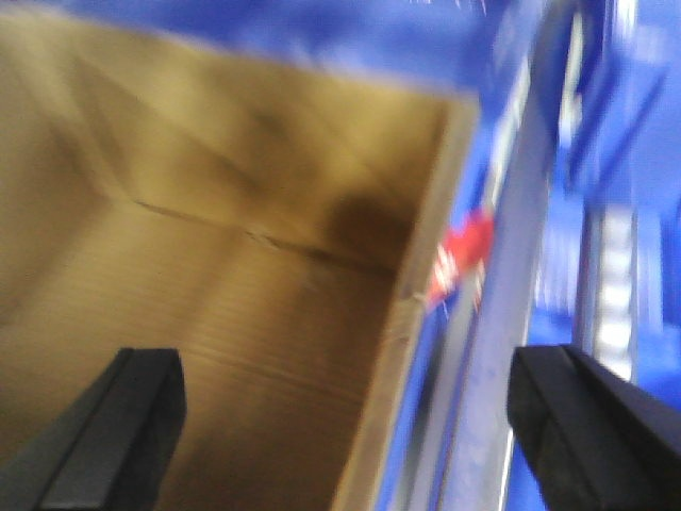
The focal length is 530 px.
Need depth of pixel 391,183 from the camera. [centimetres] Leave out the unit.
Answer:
36.1
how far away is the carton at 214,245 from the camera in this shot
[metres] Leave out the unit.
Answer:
0.456
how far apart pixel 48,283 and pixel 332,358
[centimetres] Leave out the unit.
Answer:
24.2
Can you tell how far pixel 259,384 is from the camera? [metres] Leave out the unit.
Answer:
0.382
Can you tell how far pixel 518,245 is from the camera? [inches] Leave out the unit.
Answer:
16.8
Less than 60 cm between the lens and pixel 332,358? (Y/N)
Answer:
Y
